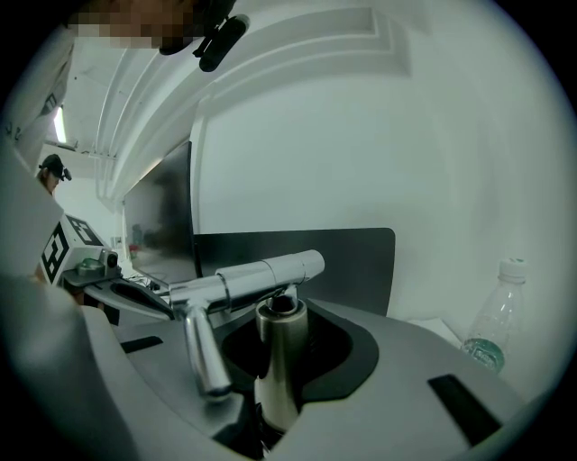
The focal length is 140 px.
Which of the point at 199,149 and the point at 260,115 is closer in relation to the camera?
the point at 260,115

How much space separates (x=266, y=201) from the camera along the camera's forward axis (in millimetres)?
386

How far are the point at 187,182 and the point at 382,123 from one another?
0.50 m

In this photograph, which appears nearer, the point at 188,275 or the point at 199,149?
the point at 188,275

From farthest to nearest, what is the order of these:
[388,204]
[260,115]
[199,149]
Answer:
[199,149], [260,115], [388,204]

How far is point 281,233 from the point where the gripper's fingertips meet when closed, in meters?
0.20

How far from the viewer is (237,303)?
0.07 m

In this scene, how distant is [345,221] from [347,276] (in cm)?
13.2

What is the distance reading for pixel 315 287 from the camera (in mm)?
296

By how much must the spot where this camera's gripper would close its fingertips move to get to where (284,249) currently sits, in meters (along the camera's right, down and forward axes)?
(-0.005, -0.006, 0.200)

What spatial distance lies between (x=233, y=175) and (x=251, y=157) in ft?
0.29

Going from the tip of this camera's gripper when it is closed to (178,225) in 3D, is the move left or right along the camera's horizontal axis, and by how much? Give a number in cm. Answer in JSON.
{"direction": "left", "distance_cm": 23.1}

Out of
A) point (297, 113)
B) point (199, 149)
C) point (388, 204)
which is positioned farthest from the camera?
point (199, 149)

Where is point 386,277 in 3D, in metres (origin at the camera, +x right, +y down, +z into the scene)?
(0.209, 0.106, 0.251)

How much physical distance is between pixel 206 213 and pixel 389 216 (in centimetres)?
58.1

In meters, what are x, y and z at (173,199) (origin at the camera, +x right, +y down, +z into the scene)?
(-0.254, -0.065, 0.241)

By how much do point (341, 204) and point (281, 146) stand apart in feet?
0.80

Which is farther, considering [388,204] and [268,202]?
[268,202]

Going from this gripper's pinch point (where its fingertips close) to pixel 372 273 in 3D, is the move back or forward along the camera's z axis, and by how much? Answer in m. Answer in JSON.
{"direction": "forward", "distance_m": 0.152}

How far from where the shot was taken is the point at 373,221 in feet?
0.97

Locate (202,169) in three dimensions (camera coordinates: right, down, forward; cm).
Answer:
(-36.1, -24.6, 48.0)

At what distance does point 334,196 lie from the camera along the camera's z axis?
326 mm

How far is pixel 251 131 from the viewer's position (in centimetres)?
40.0

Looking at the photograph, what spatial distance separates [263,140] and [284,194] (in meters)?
0.20

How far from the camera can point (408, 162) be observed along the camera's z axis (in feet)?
0.85

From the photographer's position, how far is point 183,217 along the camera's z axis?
0.773 ft

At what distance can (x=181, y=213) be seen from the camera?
0.776ft
